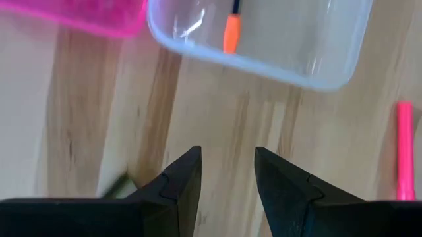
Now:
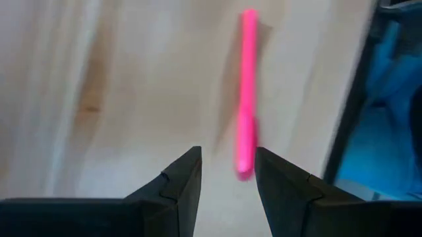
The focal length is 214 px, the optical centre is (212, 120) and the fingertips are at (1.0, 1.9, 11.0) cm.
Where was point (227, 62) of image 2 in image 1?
[383, 148]
